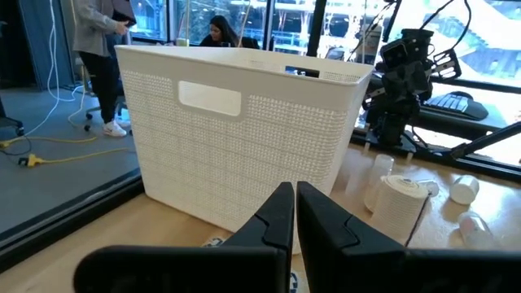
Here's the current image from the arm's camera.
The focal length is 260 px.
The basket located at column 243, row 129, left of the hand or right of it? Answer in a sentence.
From the hand's current position, the basket located at column 243, row 129 is to the left.
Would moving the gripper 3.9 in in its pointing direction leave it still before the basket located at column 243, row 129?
Yes
